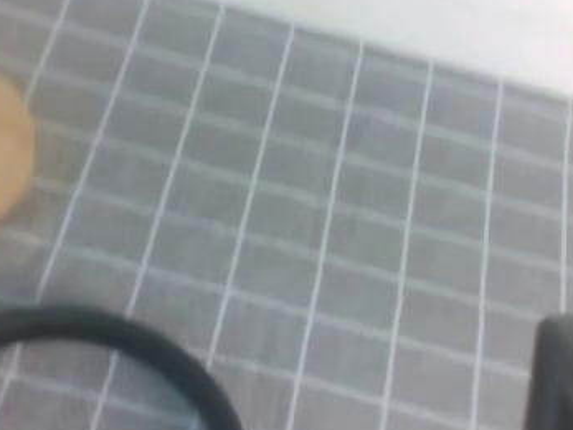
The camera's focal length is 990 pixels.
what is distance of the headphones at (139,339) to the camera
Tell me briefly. 0.512 m from the camera.
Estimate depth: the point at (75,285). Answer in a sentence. Its depth is about 0.533 m.
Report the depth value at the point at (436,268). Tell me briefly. 0.594 m.
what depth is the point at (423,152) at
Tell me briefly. Roughly 0.642 m from the viewpoint.
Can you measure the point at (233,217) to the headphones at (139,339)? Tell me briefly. ~0.104 m
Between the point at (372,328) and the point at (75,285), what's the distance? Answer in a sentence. It comes to 0.166 m.
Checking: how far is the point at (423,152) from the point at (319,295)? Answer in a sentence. My estimate is 0.133 m.
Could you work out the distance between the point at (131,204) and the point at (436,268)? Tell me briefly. About 0.183 m apart.
